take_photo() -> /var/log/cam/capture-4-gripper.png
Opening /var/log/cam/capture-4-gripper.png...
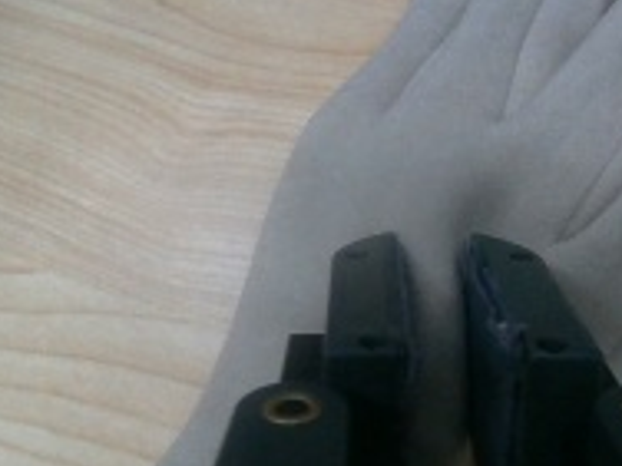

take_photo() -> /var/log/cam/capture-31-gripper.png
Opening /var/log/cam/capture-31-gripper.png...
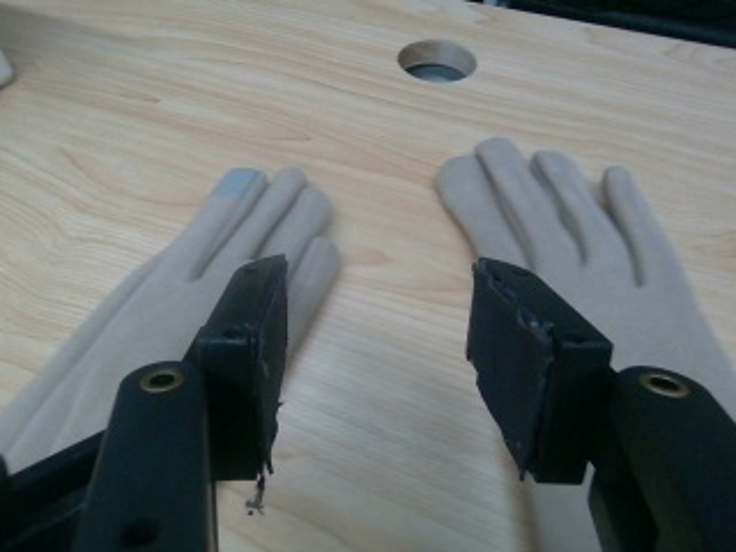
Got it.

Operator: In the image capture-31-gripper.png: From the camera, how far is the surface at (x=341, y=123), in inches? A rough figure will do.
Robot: 11
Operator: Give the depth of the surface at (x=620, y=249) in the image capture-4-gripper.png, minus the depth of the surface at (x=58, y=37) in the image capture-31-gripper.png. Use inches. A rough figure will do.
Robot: -9
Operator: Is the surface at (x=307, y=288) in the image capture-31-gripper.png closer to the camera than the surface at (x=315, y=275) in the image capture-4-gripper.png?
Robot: No
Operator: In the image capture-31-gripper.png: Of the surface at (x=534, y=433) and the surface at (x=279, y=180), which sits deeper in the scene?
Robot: surface at (x=279, y=180)
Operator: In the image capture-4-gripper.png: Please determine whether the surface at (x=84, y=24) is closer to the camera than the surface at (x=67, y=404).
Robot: No
